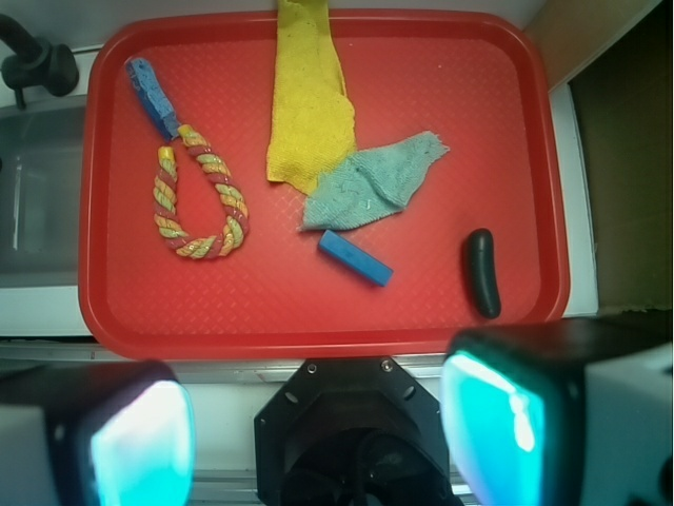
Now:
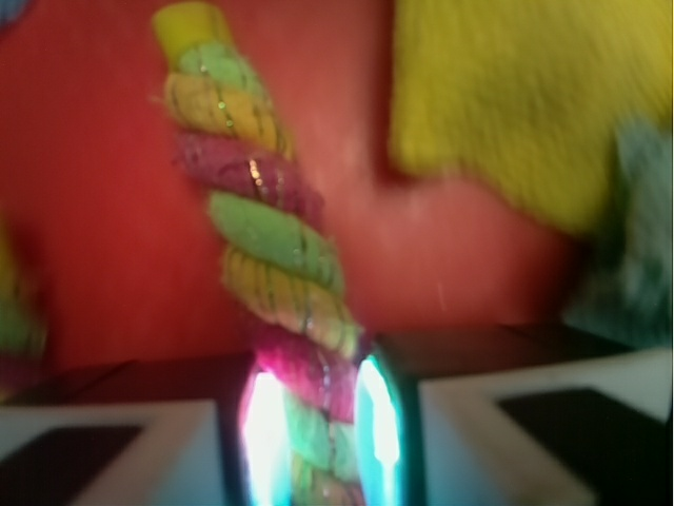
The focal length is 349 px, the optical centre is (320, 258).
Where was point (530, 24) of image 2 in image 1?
[289, 153]
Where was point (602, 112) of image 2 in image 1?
[311, 170]
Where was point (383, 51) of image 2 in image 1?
[264, 156]
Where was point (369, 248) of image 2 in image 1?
[260, 205]
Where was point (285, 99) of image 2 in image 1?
[239, 168]
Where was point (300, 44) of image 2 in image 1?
[243, 155]
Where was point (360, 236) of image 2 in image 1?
[257, 202]
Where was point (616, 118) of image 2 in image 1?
[315, 171]
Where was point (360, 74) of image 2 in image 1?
[258, 162]
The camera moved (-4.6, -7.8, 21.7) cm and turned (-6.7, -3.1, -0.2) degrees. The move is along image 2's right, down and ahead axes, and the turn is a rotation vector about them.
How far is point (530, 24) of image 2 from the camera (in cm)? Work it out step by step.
Same point in image 1: (289, 153)
Lens distortion: too large to triangulate
Depth ≈ 5.5 cm
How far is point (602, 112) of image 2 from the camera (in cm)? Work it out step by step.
Same point in image 1: (311, 170)
Lens distortion: too large to triangulate
Depth ≈ 6.1 cm
